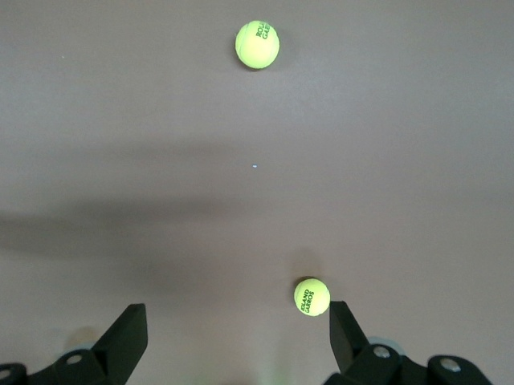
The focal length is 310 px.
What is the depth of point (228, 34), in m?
0.509
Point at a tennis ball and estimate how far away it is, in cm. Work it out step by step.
Pixel: (258, 44)
Edge pixels: (235, 44), (279, 44)
Size in pixels = 279 - 235 = 44 px
Actual size ≈ 6.6 cm
Depth = focal length * actual size / size in pixels = 310 * 6.6 / 44 = 46.5 cm
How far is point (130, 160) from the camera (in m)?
0.554
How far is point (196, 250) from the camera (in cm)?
60.3
